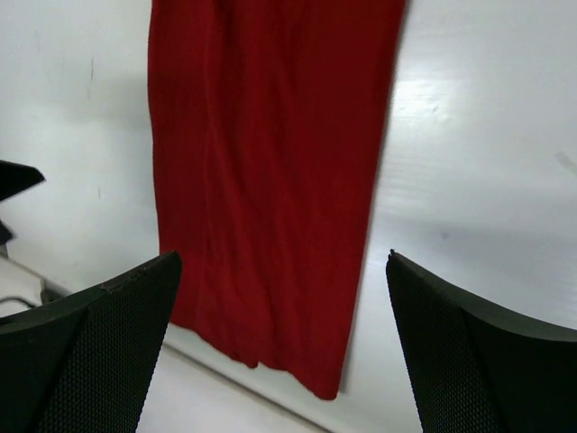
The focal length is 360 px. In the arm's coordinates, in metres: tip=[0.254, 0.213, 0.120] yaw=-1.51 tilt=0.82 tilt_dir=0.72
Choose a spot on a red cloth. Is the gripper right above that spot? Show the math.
Red cloth: pixel (269, 89)
Going straight down, the gripper lands at: (376, 209)
Gap right in the image ≈ -0.080 m
Gap up in the image ≈ 0.078 m
Image right, in the arm's axes = (cos(yaw), sin(yaw)) = (cos(-1.51), sin(-1.51)) = (0.061, -0.998)
Image up, in the arm's axes = (-sin(yaw), cos(yaw)) = (0.998, 0.061)
Move = gap right * image right + gap up * image up = -0.080 * (0.061, -0.998) + 0.078 * (0.998, 0.061) = (0.073, 0.085) m
Goal = tip + move = (0.254, 0.213) + (0.073, 0.085) = (0.327, 0.298) m
Distance to move = sqrt(0.073^2 + 0.085^2) = 0.112 m
Lined up (within 0.02 m)? 0.112 >= 0.02, so no
